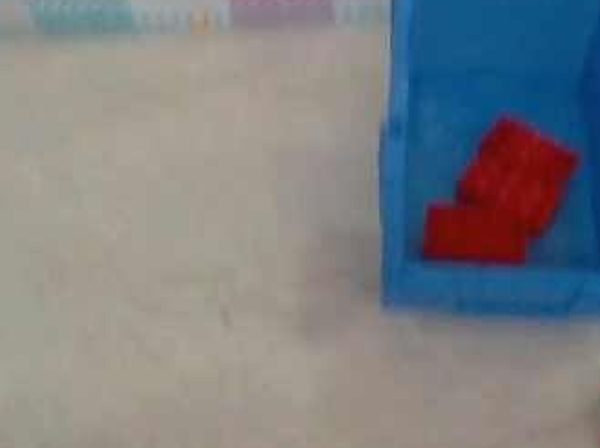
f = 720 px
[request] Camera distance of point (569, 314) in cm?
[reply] The camera sees point (569, 314) at a depth of 41.4 cm.
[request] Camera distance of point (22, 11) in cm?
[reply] The camera sees point (22, 11) at a depth of 65.0 cm.
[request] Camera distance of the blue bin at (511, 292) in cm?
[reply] The camera sees the blue bin at (511, 292) at a depth of 39.5 cm.
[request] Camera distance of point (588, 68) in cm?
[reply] The camera sees point (588, 68) at a depth of 51.2 cm.
